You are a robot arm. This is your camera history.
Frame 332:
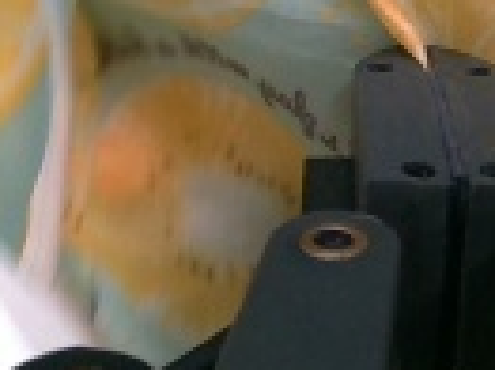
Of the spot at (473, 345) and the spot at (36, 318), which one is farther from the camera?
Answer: spot at (36, 318)
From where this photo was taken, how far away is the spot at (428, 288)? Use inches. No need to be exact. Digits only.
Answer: 3
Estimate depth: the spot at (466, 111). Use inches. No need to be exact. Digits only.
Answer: 4
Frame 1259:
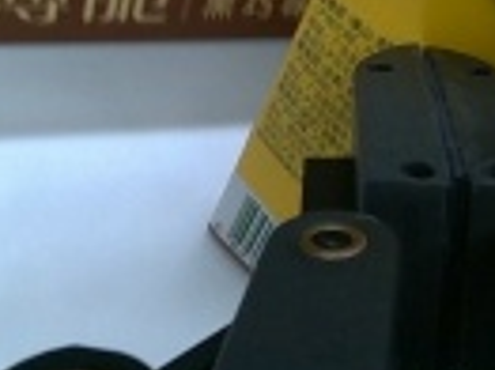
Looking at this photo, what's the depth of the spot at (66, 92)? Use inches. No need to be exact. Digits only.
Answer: 7
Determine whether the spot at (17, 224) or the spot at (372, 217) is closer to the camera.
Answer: spot at (372, 217)
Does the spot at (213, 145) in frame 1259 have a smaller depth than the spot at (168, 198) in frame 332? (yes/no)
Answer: no
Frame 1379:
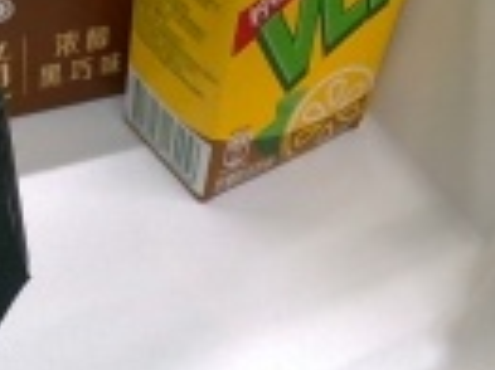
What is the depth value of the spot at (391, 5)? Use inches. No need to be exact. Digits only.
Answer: 9
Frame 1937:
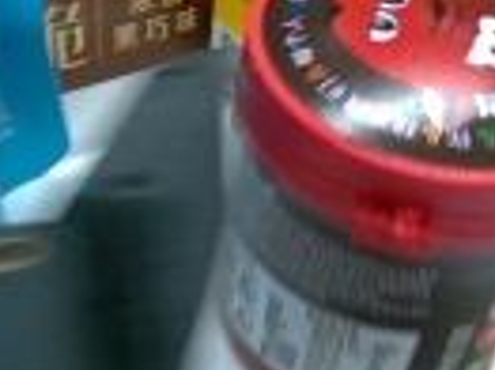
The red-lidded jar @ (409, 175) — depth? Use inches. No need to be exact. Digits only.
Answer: 3
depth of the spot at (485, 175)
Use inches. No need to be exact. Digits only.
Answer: 3
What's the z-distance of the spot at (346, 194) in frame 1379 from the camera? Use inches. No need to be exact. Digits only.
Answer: 10
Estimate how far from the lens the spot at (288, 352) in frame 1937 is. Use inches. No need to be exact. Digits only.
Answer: 5
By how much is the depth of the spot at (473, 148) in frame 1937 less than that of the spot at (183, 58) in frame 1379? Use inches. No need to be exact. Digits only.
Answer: 5
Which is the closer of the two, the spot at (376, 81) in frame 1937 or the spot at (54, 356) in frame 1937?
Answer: spot at (54, 356) in frame 1937
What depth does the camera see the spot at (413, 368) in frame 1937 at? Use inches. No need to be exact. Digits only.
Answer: 5
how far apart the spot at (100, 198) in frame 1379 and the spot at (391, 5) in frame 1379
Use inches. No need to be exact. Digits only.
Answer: 4
